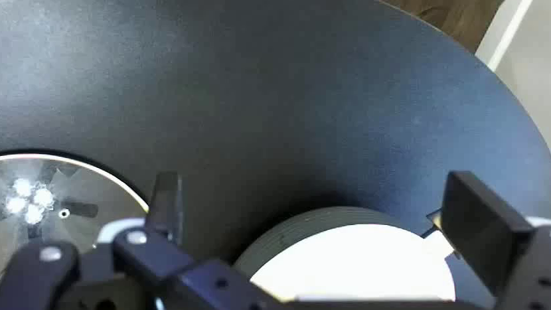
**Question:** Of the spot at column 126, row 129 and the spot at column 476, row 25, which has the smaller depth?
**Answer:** the spot at column 126, row 129

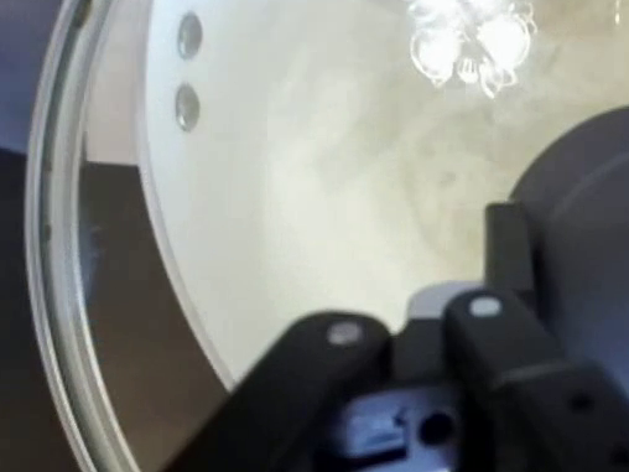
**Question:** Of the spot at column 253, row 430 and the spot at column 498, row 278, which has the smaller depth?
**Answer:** the spot at column 253, row 430

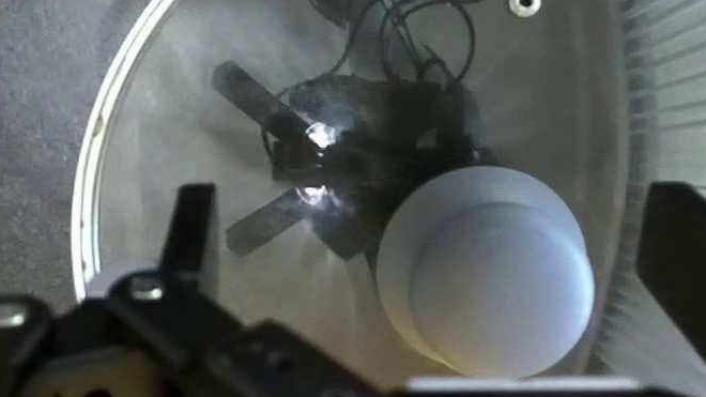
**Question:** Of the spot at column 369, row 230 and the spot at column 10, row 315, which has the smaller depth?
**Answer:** the spot at column 10, row 315

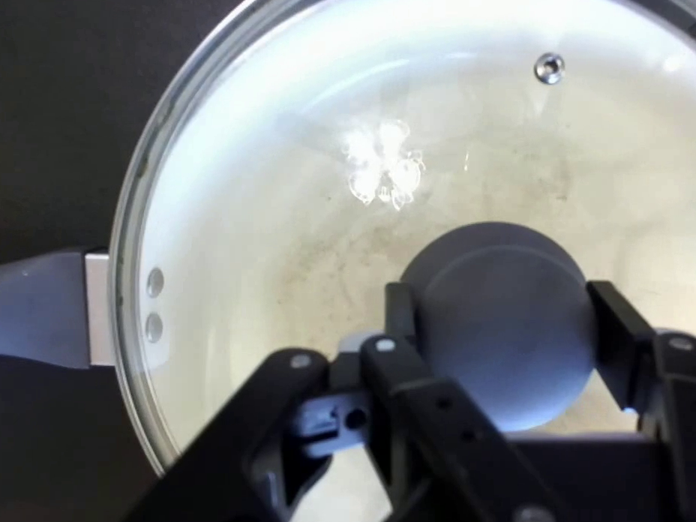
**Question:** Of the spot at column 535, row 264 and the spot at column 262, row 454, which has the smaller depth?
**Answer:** the spot at column 262, row 454

